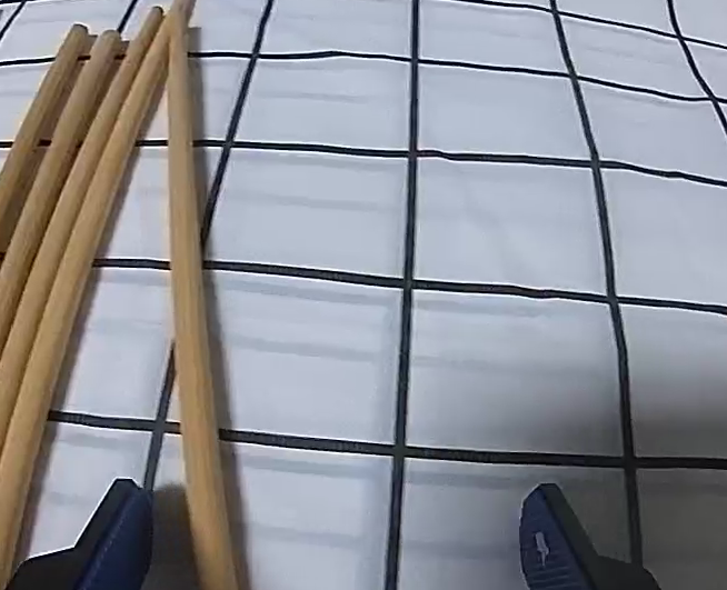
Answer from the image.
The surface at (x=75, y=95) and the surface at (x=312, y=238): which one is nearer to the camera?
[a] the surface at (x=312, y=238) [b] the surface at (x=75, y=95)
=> a
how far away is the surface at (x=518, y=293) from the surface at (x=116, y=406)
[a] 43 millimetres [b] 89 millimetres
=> b
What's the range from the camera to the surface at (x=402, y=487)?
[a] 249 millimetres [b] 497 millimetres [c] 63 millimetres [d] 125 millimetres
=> d
